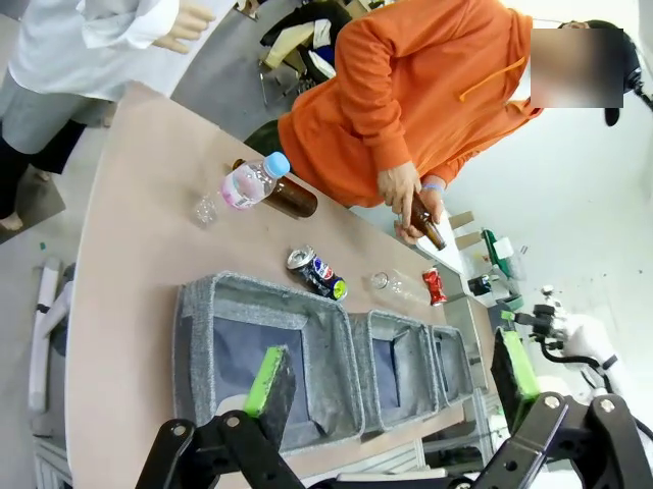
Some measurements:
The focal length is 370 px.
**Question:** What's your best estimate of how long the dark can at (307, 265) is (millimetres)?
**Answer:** Approximately 128 mm

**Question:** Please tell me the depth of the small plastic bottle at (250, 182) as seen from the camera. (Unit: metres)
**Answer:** Approximately 0.475 m

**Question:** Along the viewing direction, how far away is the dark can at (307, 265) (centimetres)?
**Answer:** Approximately 65.0 cm

